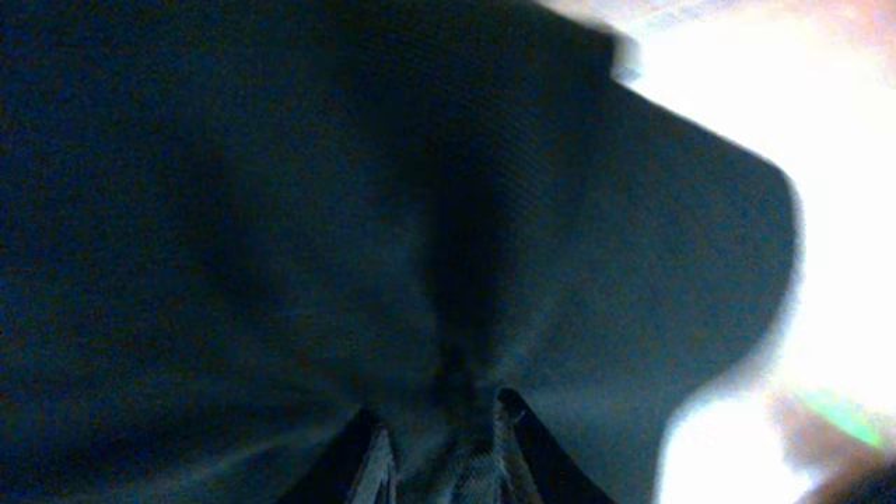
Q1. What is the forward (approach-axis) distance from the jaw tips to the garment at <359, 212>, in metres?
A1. 0.059 m.

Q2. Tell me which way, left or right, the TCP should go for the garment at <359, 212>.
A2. Left.

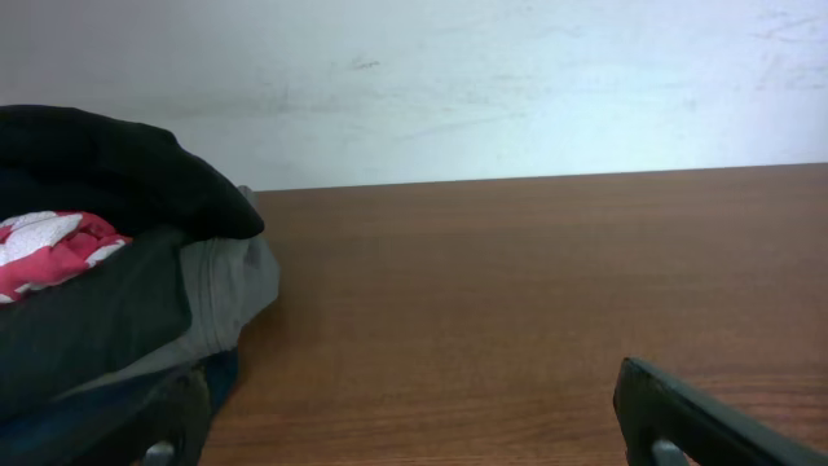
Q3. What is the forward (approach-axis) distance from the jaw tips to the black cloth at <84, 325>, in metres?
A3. 0.117 m.

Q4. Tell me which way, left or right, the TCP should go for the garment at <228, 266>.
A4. Left.

